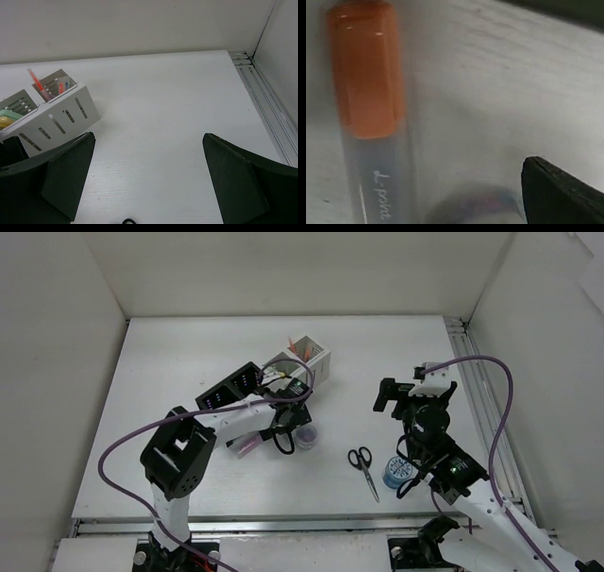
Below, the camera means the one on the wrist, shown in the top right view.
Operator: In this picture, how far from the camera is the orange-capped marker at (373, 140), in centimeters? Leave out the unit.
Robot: 15.1
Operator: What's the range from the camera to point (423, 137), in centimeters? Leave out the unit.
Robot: 17.0
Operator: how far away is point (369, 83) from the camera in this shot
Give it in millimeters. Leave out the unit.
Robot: 141
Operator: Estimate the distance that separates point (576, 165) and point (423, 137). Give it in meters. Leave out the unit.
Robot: 0.070
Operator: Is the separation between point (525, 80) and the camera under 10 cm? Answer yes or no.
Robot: No.
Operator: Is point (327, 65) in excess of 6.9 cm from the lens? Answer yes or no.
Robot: Yes.
